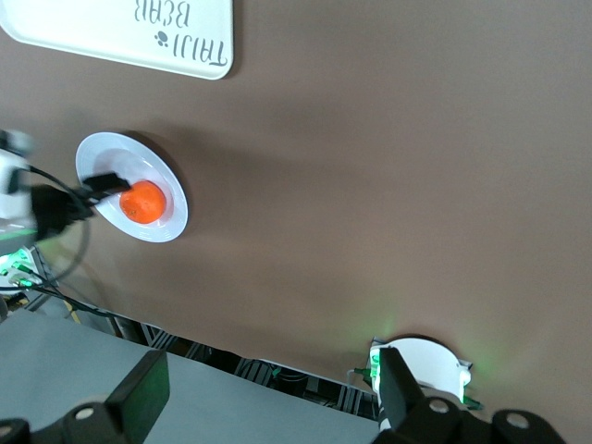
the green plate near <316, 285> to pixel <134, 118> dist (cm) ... No green plate in view.
sensor-to-plate near <170, 217> distance (cm) ... 63.8
pixel <183, 28>–pixel <443, 193> distance (cm) ... 40.2
pixel of the orange ... <142, 202>
